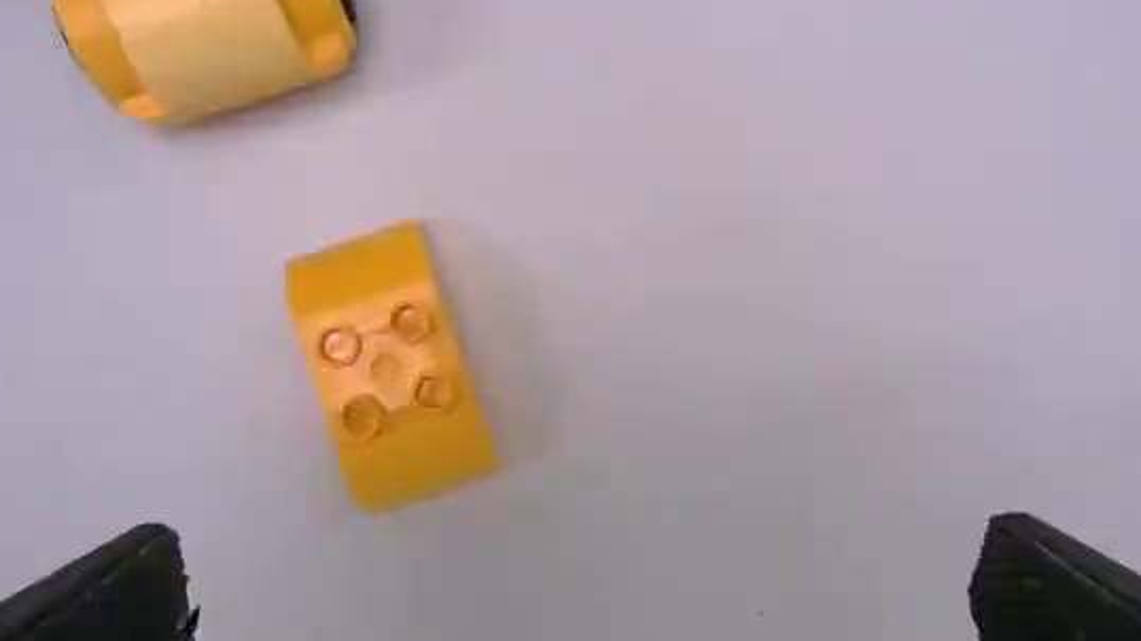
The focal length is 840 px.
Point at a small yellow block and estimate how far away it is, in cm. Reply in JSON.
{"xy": [367, 306], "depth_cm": 18.0}
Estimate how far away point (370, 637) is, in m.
0.198
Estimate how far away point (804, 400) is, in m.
0.212
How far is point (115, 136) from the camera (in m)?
0.200
